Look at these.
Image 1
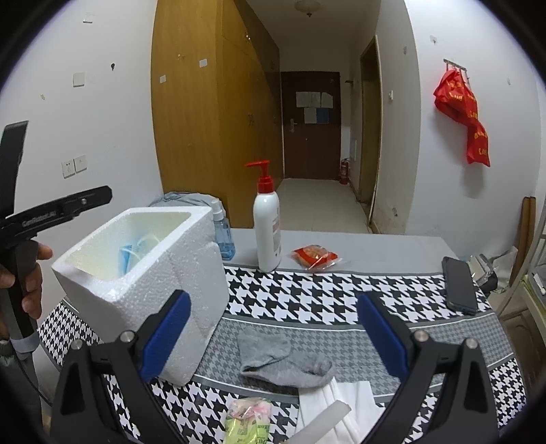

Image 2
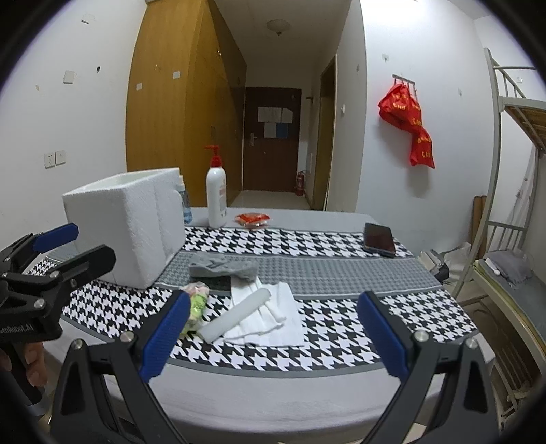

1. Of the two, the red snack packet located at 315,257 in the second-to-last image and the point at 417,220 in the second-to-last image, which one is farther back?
point at 417,220 in the second-to-last image
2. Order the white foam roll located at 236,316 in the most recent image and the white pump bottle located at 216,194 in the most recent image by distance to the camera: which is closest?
white foam roll
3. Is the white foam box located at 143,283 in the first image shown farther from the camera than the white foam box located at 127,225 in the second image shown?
No.
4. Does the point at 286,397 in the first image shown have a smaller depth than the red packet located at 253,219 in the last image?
Yes.
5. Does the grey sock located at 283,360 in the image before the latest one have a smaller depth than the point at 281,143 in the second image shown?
Yes.
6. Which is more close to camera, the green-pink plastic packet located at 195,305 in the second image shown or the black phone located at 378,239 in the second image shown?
green-pink plastic packet
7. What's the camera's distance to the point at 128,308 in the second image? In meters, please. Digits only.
0.234
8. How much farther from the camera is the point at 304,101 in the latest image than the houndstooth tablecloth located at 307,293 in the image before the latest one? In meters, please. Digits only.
2.972
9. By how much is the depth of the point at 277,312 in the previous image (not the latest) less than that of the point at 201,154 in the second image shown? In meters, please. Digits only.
1.443
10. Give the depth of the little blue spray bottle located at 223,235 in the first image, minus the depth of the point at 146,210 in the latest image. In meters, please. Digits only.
0.148
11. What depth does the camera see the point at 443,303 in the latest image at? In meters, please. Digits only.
0.255
